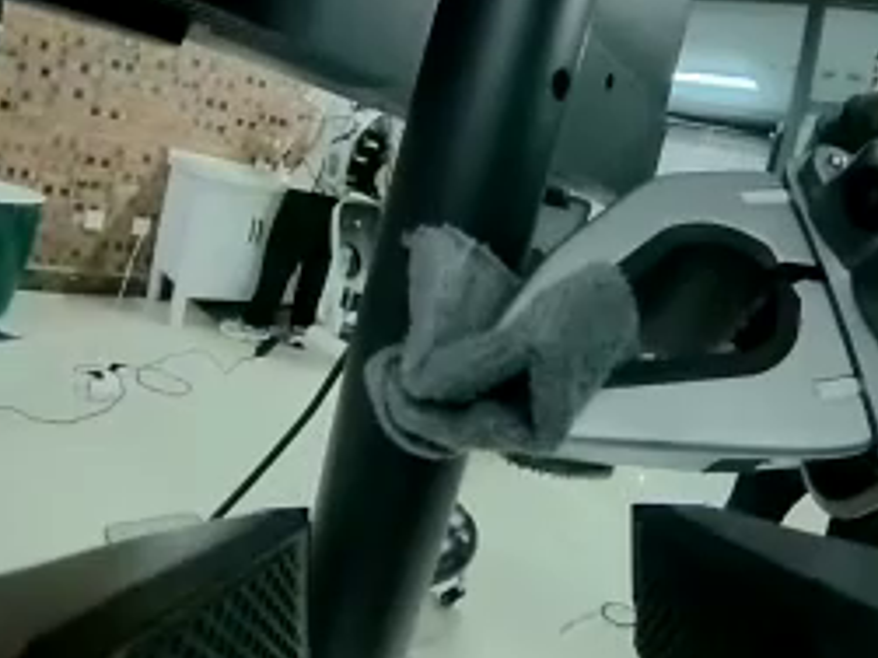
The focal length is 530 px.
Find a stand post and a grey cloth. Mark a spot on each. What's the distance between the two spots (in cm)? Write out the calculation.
Stand post: at (512, 29), depth ≈ 14.6 cm
Grey cloth: at (480, 379), depth ≈ 11.0 cm
Offset across the image ≈ 9.3 cm
Depth offset = 14.6 - 11.0 = 3.6 cm
Distance = √(offset across the image² + depth offset²) = √(9.3² + 3.6²) = 10.0 cm
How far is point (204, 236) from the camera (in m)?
2.408
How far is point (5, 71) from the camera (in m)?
1.865
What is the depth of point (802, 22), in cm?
268.7
